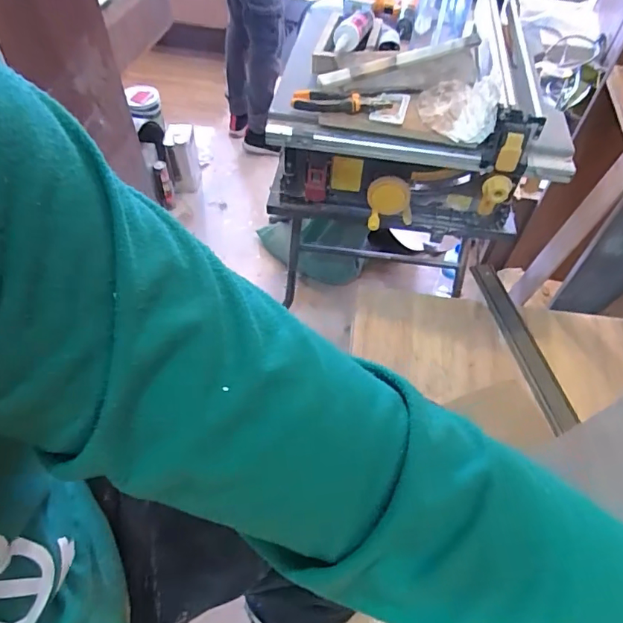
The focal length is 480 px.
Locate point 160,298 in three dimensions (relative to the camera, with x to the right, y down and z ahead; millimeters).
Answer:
(-49, -4, 157)

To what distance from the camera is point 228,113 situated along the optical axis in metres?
2.43

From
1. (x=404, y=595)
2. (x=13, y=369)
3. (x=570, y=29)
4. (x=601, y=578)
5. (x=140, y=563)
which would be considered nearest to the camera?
(x=13, y=369)

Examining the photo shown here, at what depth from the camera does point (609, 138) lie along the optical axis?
4.034 ft

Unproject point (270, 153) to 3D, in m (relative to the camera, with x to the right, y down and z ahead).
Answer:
(-0.186, -0.729, 2.220)

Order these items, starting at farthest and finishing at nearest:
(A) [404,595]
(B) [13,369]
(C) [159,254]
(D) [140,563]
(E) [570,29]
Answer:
1. (E) [570,29]
2. (D) [140,563]
3. (A) [404,595]
4. (C) [159,254]
5. (B) [13,369]

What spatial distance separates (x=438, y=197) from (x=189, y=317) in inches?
42.94

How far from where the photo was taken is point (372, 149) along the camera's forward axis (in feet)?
3.12

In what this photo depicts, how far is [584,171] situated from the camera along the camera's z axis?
1.32 meters

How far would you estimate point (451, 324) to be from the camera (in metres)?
1.02

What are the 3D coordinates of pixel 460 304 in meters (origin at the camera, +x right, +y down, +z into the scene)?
(0.331, -0.016, 1.061)

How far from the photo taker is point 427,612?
0.21 m

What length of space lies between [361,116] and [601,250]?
2.014ft

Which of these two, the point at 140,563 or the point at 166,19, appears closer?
the point at 140,563

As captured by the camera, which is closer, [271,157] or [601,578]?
[601,578]

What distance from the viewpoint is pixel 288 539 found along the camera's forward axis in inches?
7.87

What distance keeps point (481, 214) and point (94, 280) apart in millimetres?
1134

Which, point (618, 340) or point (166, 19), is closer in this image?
point (618, 340)

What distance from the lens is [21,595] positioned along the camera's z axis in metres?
0.25

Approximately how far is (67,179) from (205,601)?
0.42 meters

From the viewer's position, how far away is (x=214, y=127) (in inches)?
96.41

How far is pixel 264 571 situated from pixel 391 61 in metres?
0.92

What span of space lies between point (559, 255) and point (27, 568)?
106.0 centimetres
